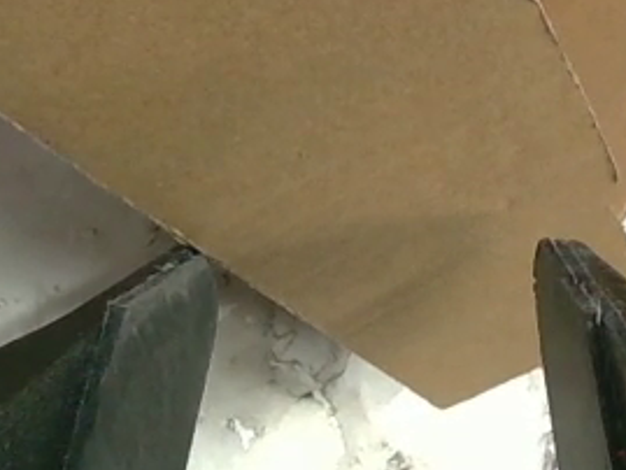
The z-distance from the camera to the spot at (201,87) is 4.7 inches.
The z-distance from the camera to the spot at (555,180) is 6.1 inches.
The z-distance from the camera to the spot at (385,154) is 5.5 inches.
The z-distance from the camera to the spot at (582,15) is 10.1 inches.
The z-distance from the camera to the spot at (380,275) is 6.5 inches.
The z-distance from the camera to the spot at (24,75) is 4.4 inches.
